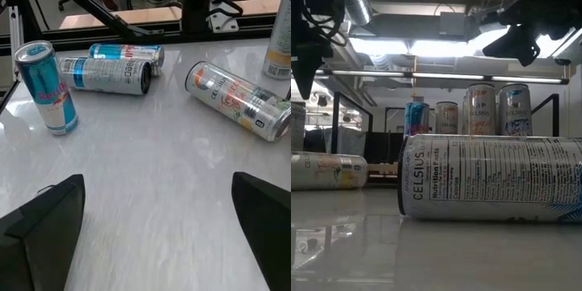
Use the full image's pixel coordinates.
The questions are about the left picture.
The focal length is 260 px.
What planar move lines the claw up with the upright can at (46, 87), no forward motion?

Pointing the fingers straight at the upright can at (46, 87) calls for a shift of 0.128 meters left and 0.002 meters up.

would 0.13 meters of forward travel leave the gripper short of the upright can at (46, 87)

Yes.

